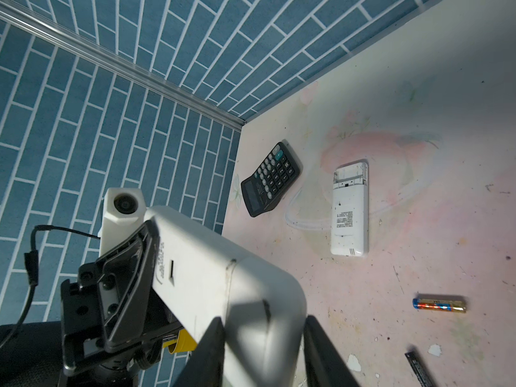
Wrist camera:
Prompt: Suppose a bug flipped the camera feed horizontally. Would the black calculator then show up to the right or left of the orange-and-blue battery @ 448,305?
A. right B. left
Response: A

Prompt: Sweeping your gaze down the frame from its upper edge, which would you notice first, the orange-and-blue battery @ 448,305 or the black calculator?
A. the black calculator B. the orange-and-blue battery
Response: A

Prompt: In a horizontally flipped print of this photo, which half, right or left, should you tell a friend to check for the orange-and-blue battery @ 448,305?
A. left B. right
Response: A

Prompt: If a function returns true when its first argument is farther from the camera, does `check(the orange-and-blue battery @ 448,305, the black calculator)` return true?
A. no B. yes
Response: A

